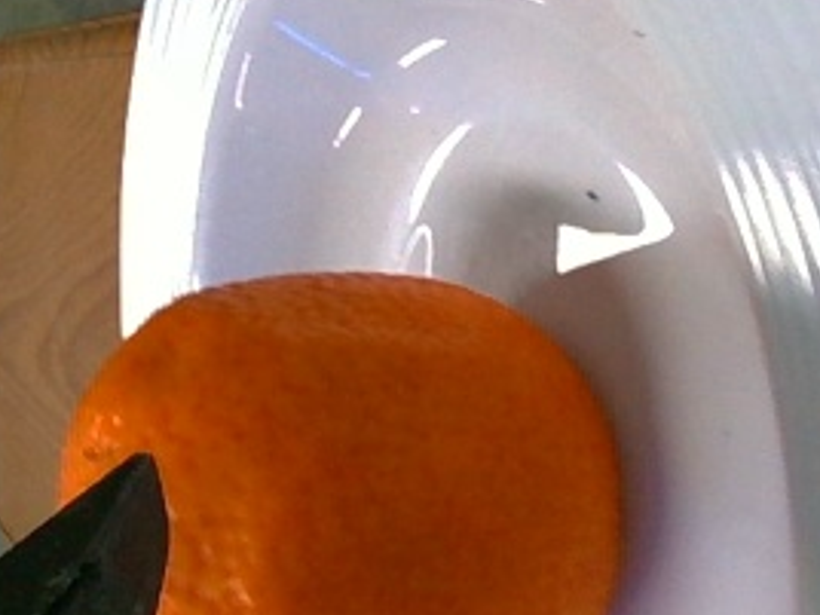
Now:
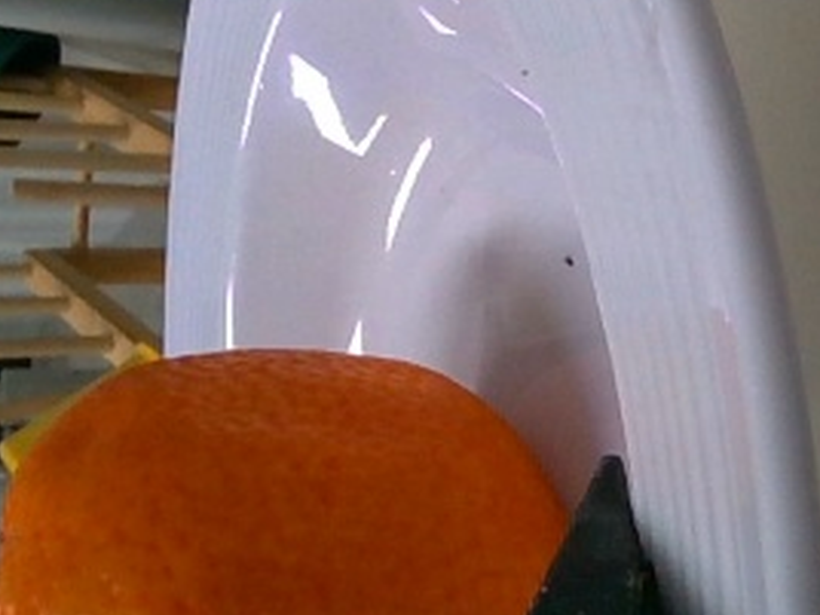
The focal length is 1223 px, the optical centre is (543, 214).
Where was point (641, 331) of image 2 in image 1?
moved
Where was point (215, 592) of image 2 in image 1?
moved
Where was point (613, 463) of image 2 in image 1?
on the gripper
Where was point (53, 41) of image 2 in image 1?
out of view
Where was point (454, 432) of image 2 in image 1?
moved
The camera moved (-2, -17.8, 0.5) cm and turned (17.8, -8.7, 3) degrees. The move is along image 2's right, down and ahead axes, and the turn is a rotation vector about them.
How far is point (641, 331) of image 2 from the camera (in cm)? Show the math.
Match in image 1: it moved, so can't triangulate
Depth ≈ 8.0 cm
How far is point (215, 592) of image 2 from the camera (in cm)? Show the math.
Match in image 1: it moved, so can't triangulate
Depth ≈ 11.8 cm
